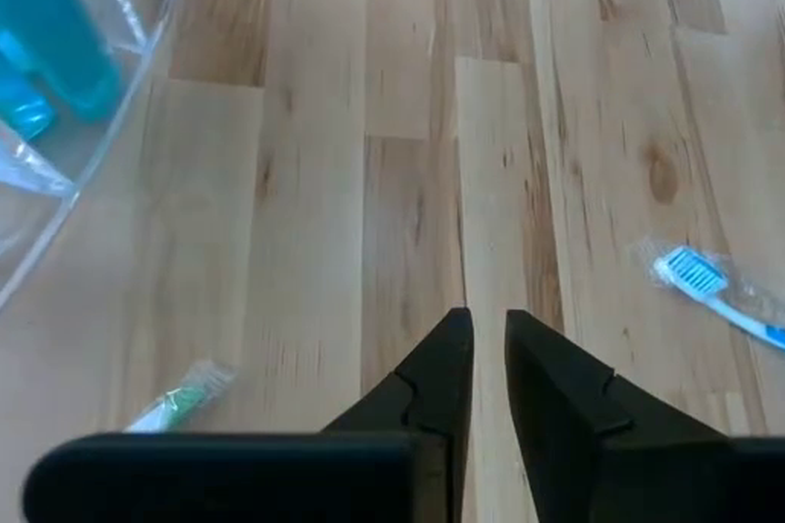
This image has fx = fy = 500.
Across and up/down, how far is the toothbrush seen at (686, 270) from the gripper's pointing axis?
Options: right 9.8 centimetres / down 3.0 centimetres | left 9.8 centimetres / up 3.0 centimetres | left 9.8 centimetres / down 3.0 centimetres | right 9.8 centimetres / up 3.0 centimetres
right 9.8 centimetres / down 3.0 centimetres
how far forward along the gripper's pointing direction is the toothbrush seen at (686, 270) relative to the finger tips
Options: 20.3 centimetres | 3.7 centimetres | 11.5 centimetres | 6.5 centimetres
11.5 centimetres
